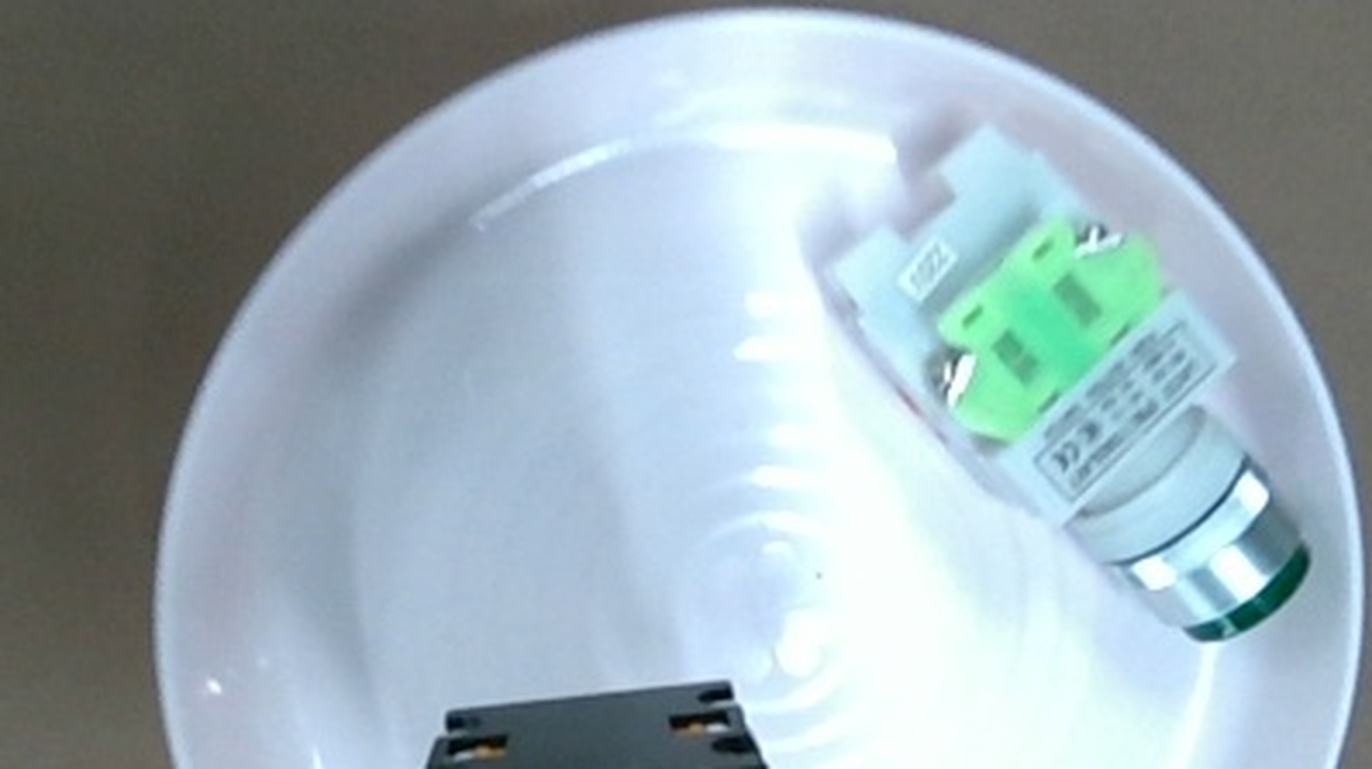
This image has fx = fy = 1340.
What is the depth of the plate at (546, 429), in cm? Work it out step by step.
Actual size ≈ 18.3 cm
Edges: (176, 461), (1358, 616)
Size in the image = √((1358 − 176)² + (616 − 461)²) = 1192 px
Distance from the camera = focal length × actual size / size in the image = 1340 × 18.3 / 1192 = 20.6 cm
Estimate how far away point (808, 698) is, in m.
0.22
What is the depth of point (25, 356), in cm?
20.8
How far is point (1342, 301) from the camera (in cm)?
22.3
